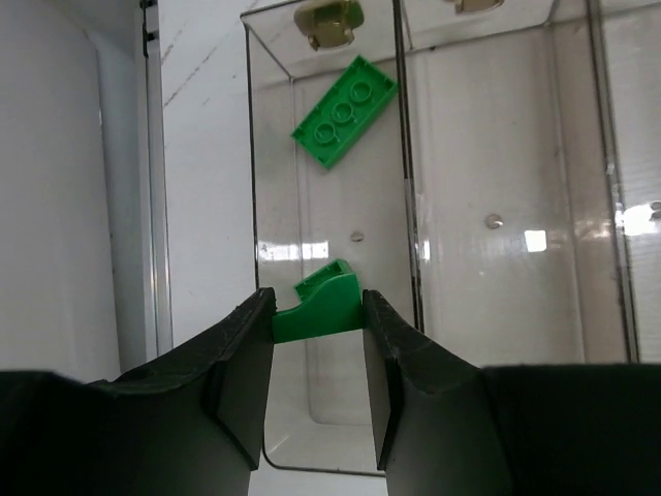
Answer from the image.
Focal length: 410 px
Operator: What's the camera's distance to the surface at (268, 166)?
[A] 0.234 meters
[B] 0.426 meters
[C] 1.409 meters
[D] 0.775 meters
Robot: A
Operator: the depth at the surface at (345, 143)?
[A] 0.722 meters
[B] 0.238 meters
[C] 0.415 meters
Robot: B
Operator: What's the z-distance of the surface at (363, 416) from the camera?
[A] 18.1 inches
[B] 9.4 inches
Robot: B
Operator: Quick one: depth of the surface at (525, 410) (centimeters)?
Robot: 3.1 centimeters.
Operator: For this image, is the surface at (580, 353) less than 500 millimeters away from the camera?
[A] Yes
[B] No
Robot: A
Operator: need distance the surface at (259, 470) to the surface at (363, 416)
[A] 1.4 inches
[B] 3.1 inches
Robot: B
